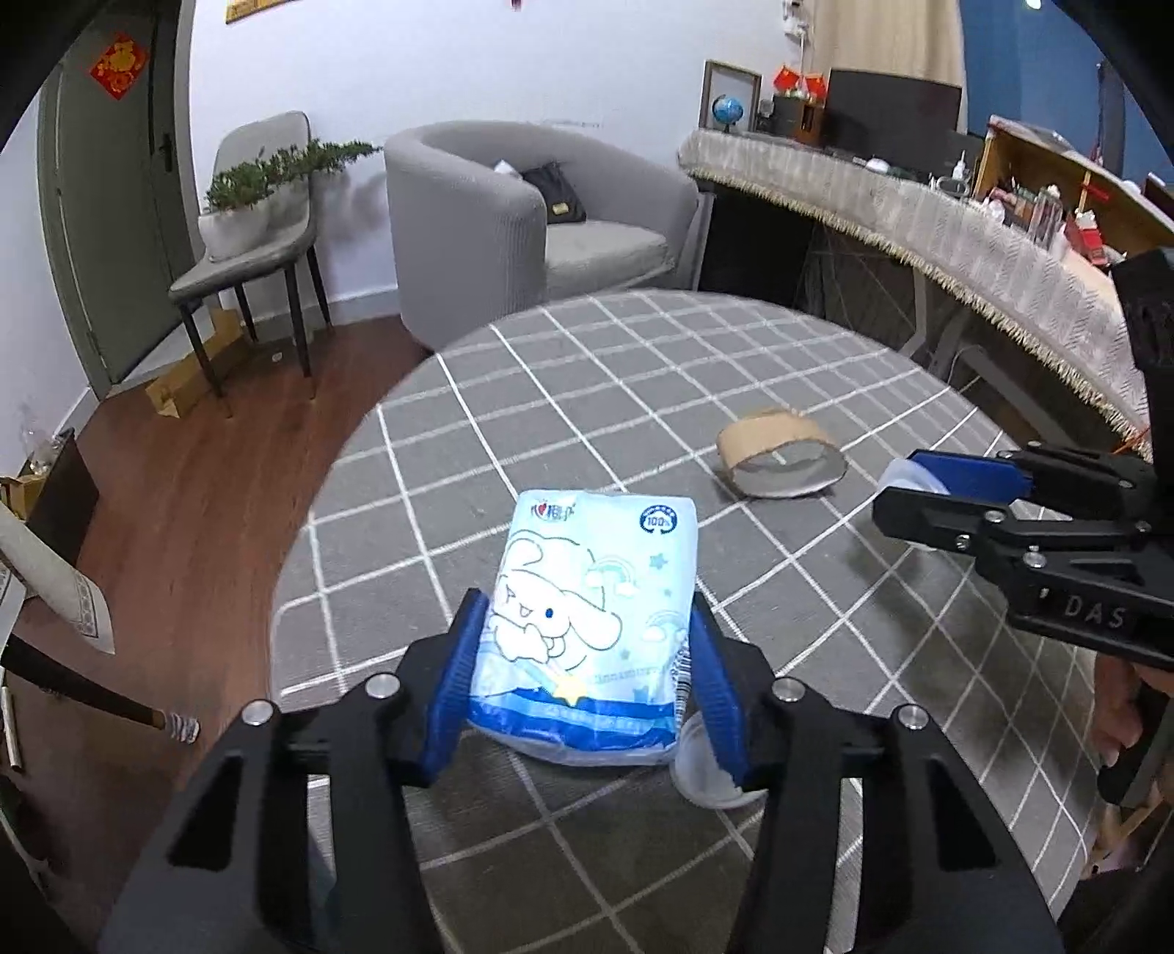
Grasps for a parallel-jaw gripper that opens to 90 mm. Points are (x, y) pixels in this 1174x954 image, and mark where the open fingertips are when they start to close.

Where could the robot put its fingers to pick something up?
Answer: [[698, 434], [752, 520]]

